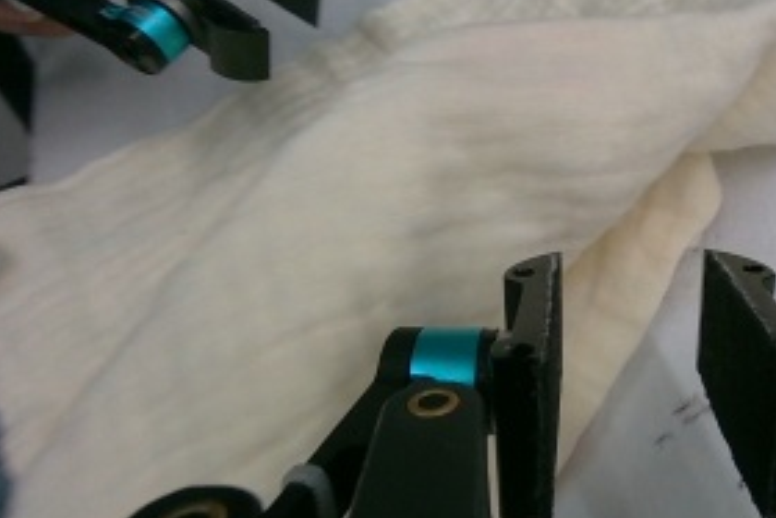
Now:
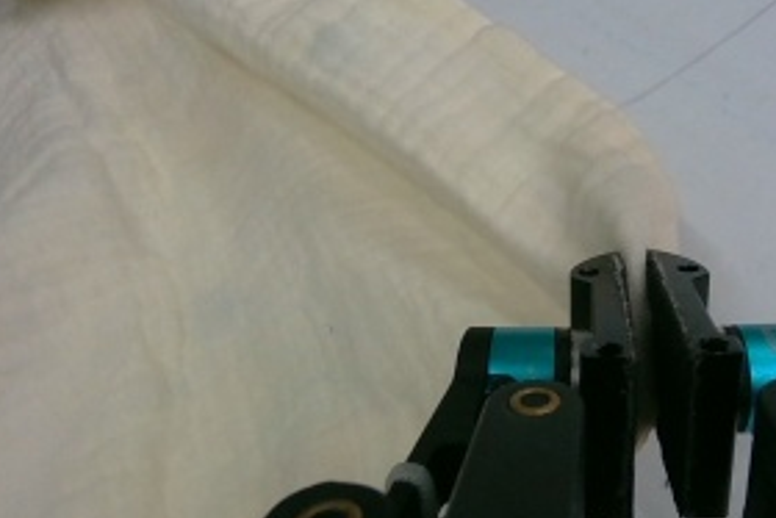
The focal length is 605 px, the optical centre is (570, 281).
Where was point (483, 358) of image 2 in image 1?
on the gripper
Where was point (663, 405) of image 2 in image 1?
on the gripper
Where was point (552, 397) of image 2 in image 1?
on the gripper
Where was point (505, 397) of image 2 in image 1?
on the gripper
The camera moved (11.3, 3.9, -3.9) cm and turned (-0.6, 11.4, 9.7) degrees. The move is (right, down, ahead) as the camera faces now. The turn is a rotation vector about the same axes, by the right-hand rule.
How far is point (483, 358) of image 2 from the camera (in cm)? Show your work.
In image 1: it moves with the camera, so can't triangulate
Depth by eye: about 7.9 cm
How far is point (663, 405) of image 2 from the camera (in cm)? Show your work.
In image 1: it moves with the camera, so can't triangulate
Depth by eye: about 8.7 cm
